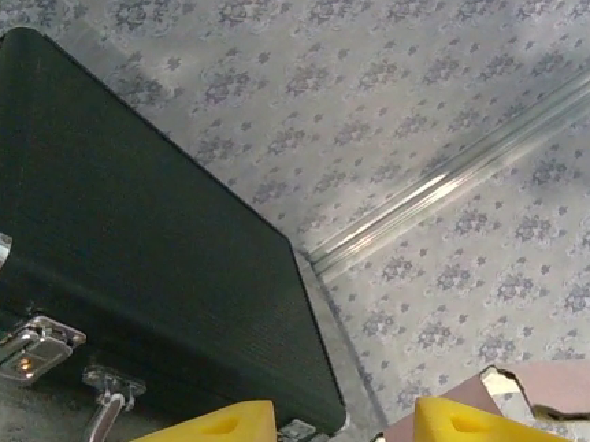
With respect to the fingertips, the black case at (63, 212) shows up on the left side of the frame.
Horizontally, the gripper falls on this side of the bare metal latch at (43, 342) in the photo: right
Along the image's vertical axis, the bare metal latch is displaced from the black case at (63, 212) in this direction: down.
